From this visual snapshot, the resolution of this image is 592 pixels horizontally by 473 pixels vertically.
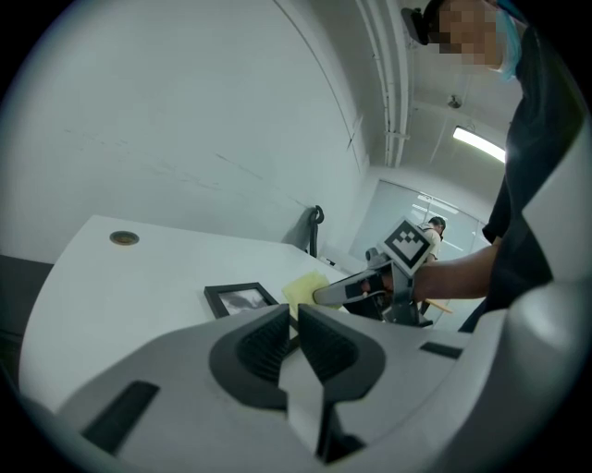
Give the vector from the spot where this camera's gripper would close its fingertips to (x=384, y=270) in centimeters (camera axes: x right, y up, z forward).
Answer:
(11.5, 0.5, 6.2)

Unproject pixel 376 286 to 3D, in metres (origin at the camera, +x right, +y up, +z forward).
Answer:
(0.114, -0.072, 0.174)

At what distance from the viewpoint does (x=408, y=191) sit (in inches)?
84.22

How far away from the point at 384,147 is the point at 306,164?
2.456 m

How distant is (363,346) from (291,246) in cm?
79.7

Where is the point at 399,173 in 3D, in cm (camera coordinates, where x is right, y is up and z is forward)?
(198.4, 120.9, 219.6)

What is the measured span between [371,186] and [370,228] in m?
0.827

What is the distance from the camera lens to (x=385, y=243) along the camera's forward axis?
16.9 cm

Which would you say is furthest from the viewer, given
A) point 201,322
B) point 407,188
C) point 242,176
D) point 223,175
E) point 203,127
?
point 407,188

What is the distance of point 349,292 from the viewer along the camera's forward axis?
0.181 meters

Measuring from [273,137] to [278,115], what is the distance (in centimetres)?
14.8

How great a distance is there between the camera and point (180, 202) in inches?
19.90

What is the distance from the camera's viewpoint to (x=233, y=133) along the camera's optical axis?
0.557 meters

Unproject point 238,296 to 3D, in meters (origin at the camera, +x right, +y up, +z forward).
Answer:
(-0.098, -0.102, 0.216)

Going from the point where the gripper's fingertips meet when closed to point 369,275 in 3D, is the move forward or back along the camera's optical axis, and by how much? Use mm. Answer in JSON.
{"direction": "forward", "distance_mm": 66}

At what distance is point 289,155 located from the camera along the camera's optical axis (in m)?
0.898

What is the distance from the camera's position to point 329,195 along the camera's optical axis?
1587 millimetres

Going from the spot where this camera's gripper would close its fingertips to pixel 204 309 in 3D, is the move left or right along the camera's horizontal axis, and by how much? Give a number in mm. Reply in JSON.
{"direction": "left", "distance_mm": 138}

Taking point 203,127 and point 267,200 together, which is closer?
point 203,127

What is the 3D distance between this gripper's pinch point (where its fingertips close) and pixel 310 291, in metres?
0.109

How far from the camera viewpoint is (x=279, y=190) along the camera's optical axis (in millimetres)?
965

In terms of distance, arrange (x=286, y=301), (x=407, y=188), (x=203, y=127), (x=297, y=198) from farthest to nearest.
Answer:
(x=407, y=188), (x=297, y=198), (x=203, y=127), (x=286, y=301)

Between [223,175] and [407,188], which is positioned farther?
[407,188]

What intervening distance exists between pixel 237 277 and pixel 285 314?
0.735ft

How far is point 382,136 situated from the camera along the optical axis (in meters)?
2.184

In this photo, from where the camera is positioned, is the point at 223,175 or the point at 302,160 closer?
the point at 223,175

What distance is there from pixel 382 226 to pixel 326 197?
4.915 feet
